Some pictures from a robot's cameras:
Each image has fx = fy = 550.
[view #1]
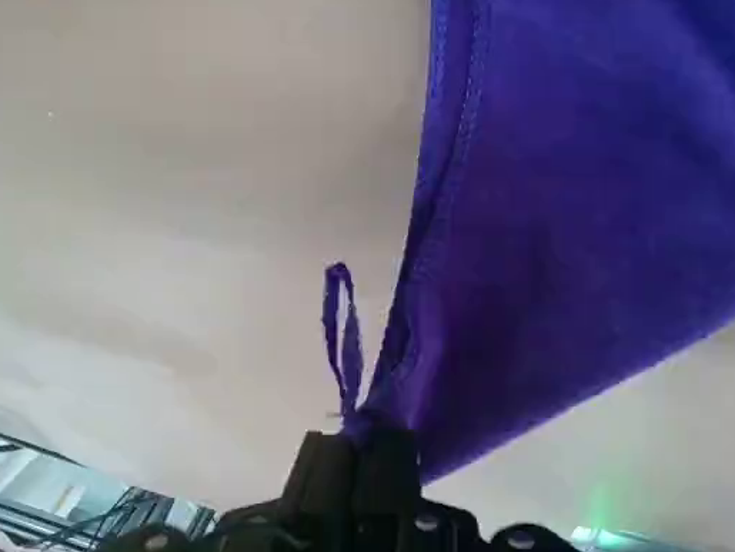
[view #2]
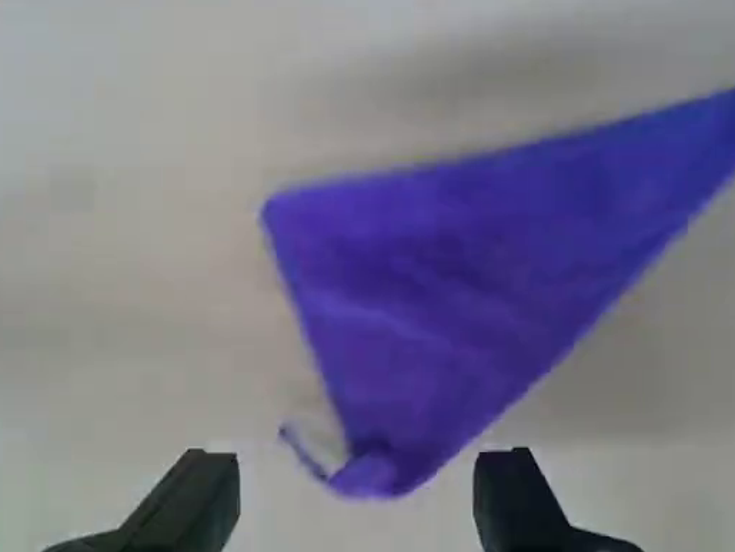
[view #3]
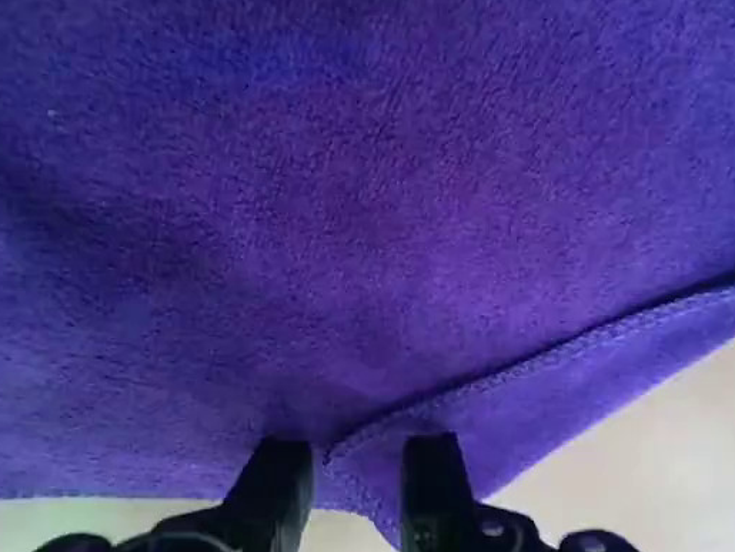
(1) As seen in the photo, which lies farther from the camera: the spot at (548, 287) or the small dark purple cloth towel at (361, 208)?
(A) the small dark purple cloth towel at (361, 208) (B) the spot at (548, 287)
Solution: B
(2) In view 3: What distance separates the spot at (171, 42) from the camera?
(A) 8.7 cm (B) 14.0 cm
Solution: A
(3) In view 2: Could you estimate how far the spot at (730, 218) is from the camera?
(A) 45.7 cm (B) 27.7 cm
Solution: B
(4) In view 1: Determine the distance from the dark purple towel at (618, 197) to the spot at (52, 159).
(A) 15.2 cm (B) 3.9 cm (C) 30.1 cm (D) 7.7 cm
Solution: C
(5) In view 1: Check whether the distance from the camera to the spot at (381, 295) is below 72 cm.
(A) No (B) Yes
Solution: B
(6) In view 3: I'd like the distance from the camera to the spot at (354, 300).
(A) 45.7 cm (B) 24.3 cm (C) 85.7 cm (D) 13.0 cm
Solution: D
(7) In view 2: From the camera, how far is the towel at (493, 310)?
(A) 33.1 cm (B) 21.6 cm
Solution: A
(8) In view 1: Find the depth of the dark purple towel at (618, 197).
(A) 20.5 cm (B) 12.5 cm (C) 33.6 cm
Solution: A
